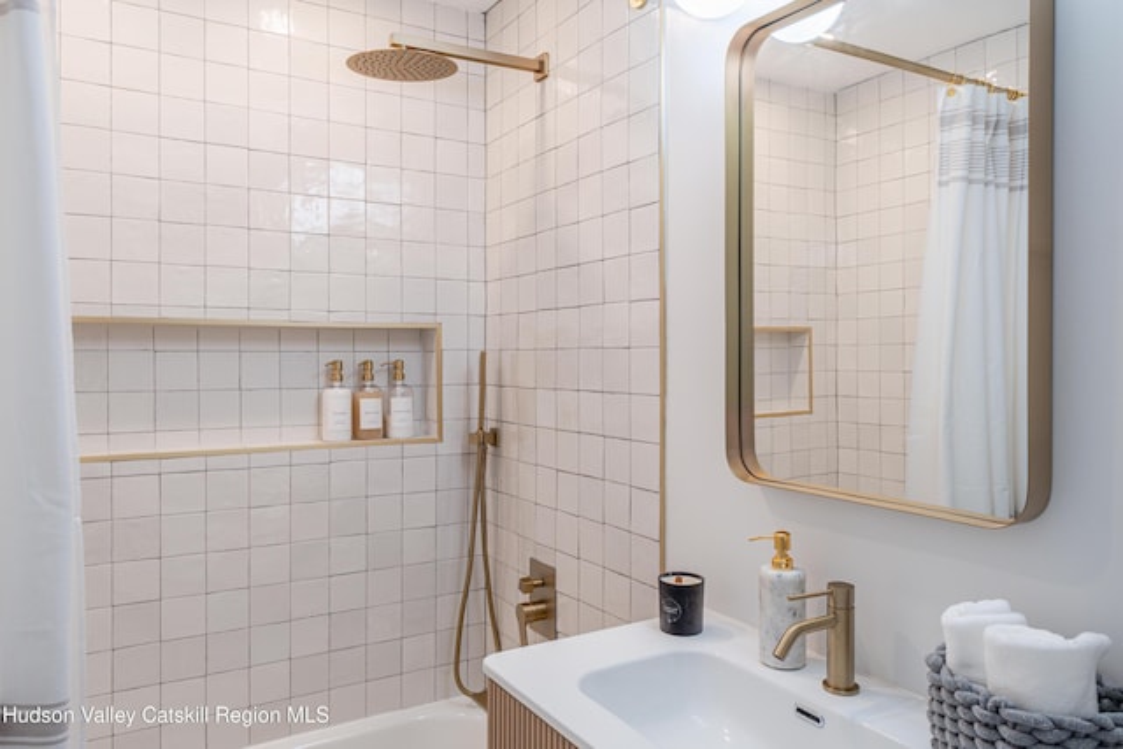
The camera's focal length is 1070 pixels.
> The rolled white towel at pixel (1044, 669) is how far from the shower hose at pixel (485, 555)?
Roughly 160 centimeters.
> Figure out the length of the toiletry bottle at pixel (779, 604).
Roughly 20 centimeters at its longest.
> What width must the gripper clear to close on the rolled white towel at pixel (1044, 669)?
12 centimeters
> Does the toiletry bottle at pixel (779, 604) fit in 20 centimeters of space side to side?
Yes
